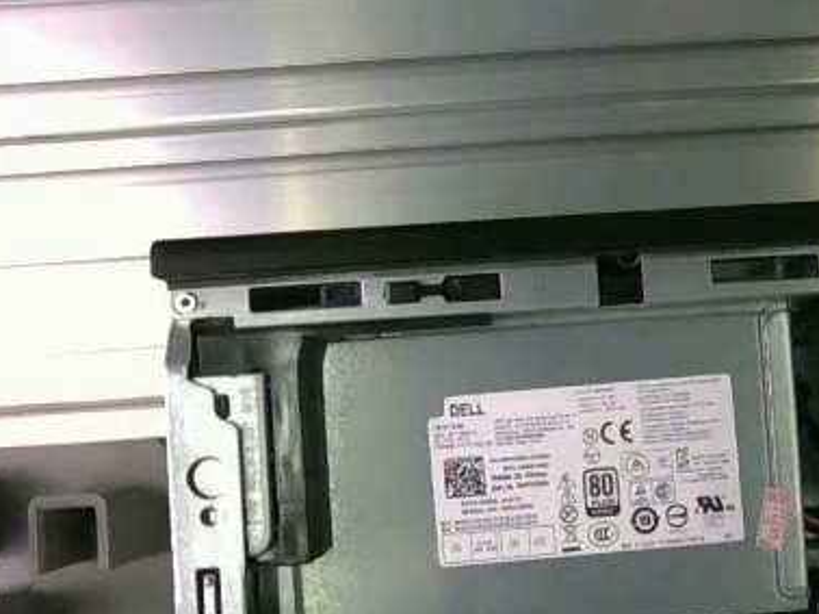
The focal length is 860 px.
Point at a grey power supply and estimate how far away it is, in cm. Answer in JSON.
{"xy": [531, 487], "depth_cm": 21.5}
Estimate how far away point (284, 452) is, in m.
0.20
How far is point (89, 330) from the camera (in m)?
0.37
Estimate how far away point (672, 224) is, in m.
0.21
